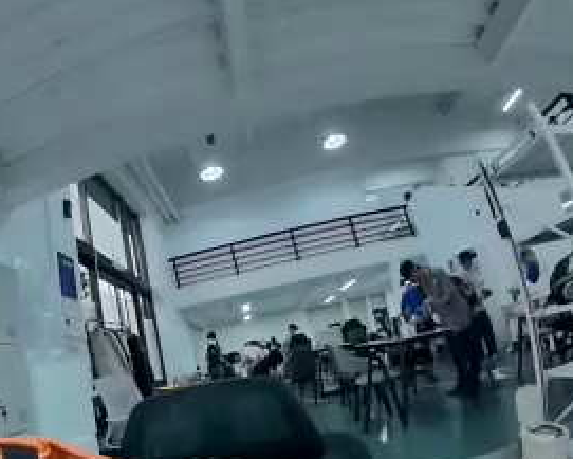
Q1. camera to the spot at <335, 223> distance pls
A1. approx. 5.78 m

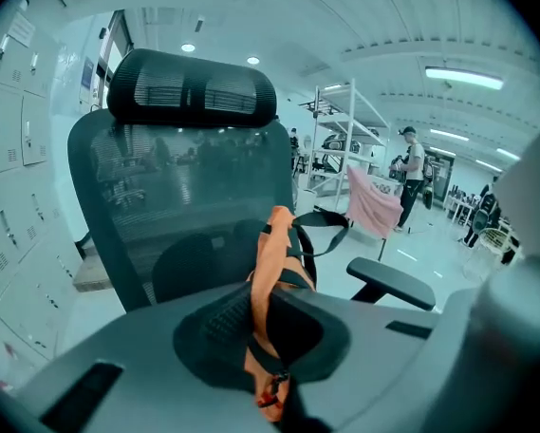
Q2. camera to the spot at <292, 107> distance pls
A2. approx. 5.16 m

